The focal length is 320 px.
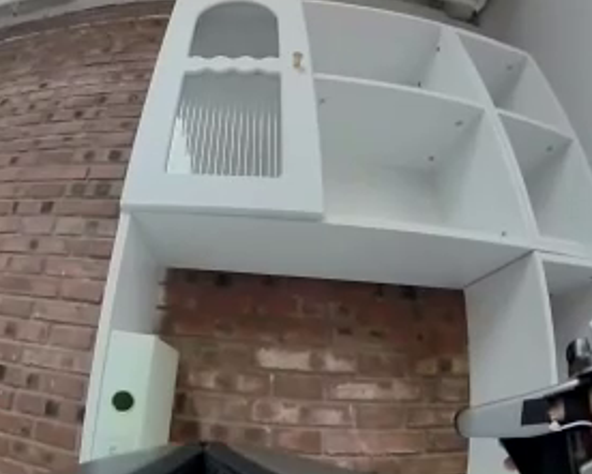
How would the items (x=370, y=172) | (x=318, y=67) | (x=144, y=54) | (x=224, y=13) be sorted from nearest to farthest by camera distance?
(x=224, y=13), (x=370, y=172), (x=318, y=67), (x=144, y=54)

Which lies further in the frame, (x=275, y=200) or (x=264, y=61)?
(x=264, y=61)

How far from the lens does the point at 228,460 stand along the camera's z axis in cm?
8.5

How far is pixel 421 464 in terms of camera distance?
0.639 m

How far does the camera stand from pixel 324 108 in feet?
2.306

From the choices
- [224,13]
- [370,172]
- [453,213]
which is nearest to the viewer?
[224,13]

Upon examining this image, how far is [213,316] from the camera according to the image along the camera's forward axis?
69.6cm

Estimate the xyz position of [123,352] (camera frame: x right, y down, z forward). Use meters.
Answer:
(-0.207, 0.140, 0.337)

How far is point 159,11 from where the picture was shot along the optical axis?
3.959 ft

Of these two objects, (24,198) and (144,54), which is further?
(144,54)

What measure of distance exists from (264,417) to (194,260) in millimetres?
369

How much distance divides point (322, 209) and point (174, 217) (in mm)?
219

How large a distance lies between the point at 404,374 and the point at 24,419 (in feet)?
2.978

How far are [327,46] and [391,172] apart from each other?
1.274ft

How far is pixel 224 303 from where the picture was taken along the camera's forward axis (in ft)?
2.341

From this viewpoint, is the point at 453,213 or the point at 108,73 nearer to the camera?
the point at 453,213

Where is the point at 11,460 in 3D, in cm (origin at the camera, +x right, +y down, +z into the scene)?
(-63.3, 51.2, 44.5)

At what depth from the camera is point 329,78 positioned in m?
0.638

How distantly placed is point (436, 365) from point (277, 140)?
0.629 meters

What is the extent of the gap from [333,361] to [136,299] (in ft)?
1.491

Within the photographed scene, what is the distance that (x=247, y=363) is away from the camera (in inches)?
26.22

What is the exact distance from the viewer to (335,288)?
780mm

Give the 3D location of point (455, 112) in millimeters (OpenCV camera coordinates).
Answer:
(359, -277, 711)
